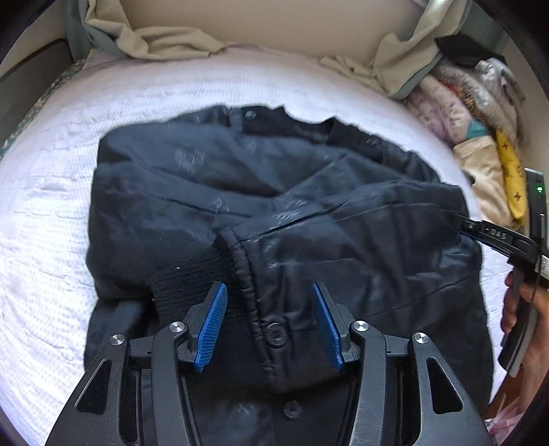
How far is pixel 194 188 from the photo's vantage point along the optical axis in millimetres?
155

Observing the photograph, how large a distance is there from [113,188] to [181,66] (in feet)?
1.582

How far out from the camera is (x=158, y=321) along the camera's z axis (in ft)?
0.410

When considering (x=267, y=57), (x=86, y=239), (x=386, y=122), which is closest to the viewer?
(x=86, y=239)

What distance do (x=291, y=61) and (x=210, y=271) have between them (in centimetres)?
71.3

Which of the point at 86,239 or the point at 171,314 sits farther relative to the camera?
the point at 86,239

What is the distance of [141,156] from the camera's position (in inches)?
5.74

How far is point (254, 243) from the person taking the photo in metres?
0.115

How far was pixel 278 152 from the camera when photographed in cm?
20.1

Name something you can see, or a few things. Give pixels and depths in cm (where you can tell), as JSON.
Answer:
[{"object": "black jacket", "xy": [274, 213]}, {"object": "ribbed cuff", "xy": [192, 274], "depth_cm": 11.8}, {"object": "white bed", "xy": [45, 240]}]

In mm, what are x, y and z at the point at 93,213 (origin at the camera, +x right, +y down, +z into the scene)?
(-139, -16, 124)

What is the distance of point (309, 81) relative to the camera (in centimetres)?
44.1

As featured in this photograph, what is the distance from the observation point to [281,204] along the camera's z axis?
0.178 meters

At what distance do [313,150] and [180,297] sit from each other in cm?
18.7

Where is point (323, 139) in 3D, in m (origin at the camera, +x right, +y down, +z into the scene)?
(0.083, -0.141, 0.288)

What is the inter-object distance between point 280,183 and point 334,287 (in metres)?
0.107

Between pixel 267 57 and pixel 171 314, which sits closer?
pixel 171 314

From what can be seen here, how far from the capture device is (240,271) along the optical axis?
4.39 inches
